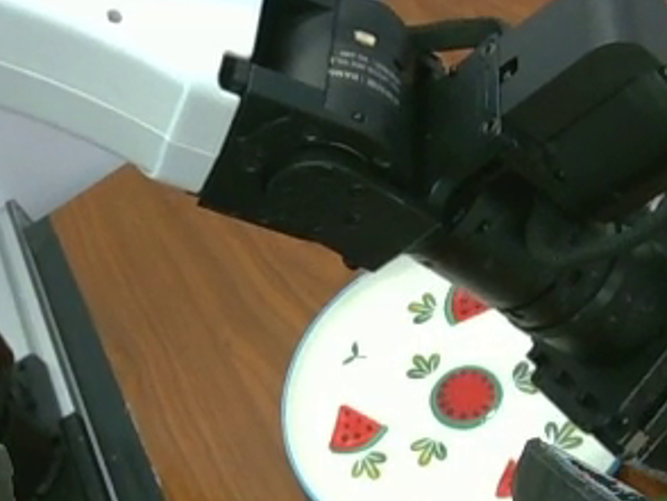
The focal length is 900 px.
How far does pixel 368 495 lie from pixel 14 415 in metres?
0.223

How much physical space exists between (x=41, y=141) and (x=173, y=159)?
0.527 metres

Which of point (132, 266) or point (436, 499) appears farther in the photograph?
point (132, 266)

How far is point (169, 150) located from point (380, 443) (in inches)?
10.83

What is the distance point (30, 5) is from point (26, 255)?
51.8cm

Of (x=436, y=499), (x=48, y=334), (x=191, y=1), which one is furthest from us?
(x=48, y=334)

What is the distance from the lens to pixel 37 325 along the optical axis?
26.84 inches

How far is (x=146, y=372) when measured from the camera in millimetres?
617

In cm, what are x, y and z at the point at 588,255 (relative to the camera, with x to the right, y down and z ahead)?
(9.0, 0.2, 32.7)

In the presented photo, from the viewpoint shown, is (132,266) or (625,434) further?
(132,266)

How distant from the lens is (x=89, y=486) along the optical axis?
56.2cm

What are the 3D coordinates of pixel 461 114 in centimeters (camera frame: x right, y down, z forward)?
(4.2, -4.5, 30.8)

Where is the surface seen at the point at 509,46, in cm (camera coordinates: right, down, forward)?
(5.6, -6.5, 30.4)

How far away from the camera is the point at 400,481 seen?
489 mm

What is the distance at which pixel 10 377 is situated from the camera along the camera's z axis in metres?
0.526

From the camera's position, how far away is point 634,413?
35.8cm

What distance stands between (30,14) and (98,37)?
0.020 metres

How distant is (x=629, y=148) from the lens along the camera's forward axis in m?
0.291

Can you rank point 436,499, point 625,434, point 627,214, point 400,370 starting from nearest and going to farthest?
1. point 627,214
2. point 625,434
3. point 436,499
4. point 400,370

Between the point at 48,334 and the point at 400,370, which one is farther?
the point at 48,334

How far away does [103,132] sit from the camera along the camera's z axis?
0.291 meters

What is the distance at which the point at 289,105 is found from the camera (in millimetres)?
275

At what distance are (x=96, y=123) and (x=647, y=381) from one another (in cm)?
22.9
